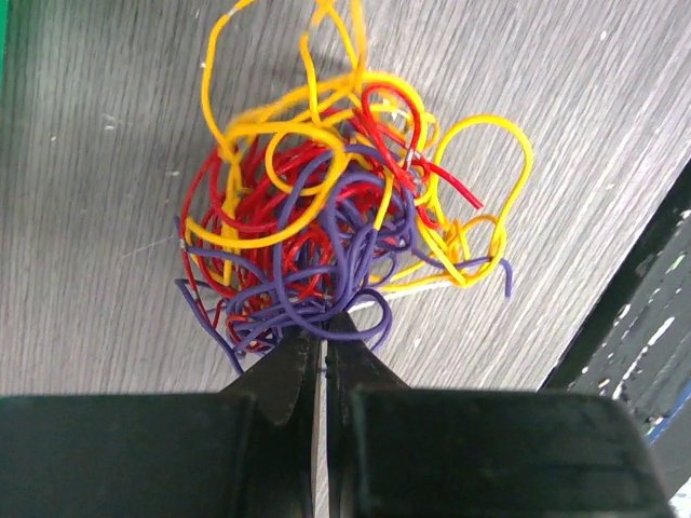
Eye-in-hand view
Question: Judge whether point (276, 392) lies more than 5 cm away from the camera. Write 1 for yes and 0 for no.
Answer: 1

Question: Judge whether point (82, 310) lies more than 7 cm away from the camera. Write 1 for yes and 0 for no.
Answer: 1

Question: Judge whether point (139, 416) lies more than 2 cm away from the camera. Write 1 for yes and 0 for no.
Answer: 1

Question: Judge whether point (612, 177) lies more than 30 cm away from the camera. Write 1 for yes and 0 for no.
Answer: 0

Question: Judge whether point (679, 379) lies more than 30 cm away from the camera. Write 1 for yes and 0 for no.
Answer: 0

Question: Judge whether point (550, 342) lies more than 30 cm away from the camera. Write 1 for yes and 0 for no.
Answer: 0

